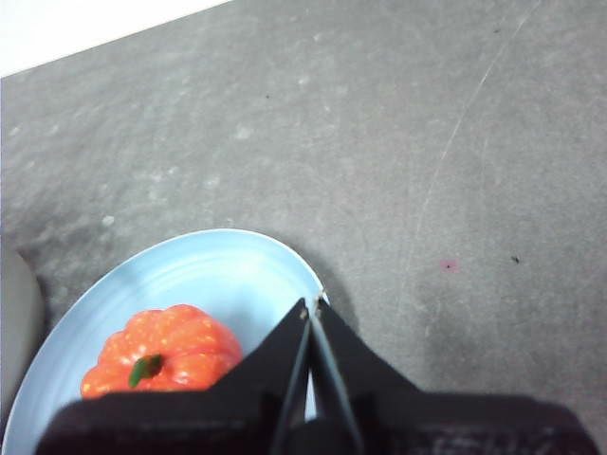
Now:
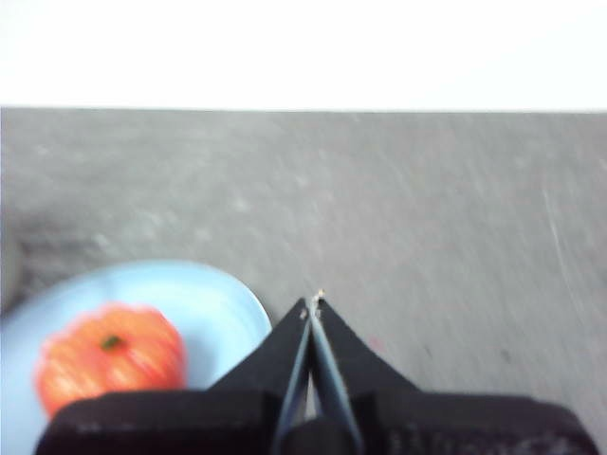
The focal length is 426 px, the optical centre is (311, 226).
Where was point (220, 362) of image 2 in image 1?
hidden
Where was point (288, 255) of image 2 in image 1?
[314, 181]
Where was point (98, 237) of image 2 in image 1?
[106, 220]
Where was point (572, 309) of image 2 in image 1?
out of view
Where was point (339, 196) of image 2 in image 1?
[351, 86]
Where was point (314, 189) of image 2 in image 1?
[320, 85]
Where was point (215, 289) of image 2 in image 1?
[246, 250]
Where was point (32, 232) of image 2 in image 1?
[37, 232]
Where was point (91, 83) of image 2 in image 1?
[35, 34]
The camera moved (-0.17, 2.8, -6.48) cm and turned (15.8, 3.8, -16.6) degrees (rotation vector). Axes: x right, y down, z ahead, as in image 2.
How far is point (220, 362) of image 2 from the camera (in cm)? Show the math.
Same point in image 1: hidden, so can't triangulate
Depth by eye ~ 29.7 cm
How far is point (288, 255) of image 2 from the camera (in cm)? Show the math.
Same point in image 1: (314, 181)
Lens distortion: small
With the camera's turn undone = (314, 181) rotated by (-15.8, -3.8, 16.6) degrees = (282, 296)
Disparity in y = 296 - 255 = 41 px
Pixels from centre = 296 - 226 = 70 px
Depth = (focal length * move down - pixels from centre * move ahead) / disparity = (426 * 2.8 - 70 * (-6.48)) / 41 = (1192.8 - (-453.6)) / 41 = 1646.4 / 41 = 40.2 cm
